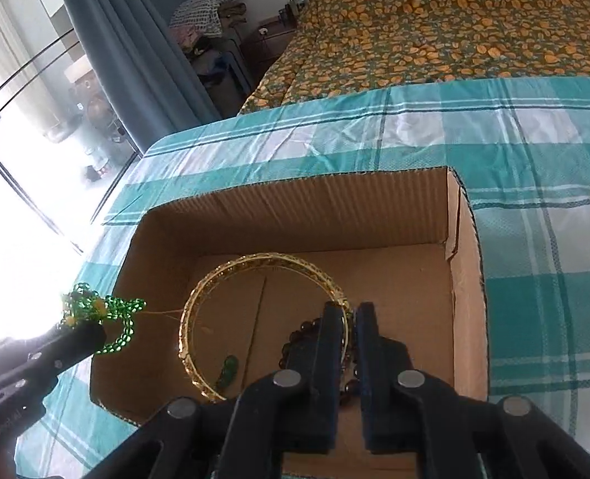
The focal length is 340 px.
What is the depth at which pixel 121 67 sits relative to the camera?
1.356 meters

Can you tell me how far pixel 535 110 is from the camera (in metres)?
0.330

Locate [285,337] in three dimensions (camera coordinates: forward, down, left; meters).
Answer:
(0.283, 0.084, 0.009)

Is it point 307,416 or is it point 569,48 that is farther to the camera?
point 569,48

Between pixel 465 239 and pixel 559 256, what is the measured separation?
0.116m

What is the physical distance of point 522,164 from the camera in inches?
11.56

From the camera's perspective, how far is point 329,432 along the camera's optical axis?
2.58 inches

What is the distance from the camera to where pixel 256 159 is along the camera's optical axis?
465 mm

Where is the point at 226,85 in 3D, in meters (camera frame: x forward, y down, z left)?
(1.990, -0.968, 0.461)

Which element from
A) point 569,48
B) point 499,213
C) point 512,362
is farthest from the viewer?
point 569,48

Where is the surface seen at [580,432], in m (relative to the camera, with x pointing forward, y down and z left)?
(0.143, 0.140, -0.186)

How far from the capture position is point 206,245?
1.168ft

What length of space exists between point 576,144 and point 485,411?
0.372 m

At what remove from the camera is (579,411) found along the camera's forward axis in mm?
153

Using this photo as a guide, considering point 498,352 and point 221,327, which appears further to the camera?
point 221,327

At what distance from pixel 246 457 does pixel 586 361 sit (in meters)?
0.251

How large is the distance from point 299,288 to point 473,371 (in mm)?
180

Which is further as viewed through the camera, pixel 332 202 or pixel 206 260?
pixel 206 260

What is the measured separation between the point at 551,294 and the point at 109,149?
112.34 inches

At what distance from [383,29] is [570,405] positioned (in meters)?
1.583

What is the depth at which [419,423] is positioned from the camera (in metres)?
0.063

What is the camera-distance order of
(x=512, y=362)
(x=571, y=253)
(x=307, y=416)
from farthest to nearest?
(x=571, y=253) → (x=512, y=362) → (x=307, y=416)

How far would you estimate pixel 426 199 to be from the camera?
0.787 ft
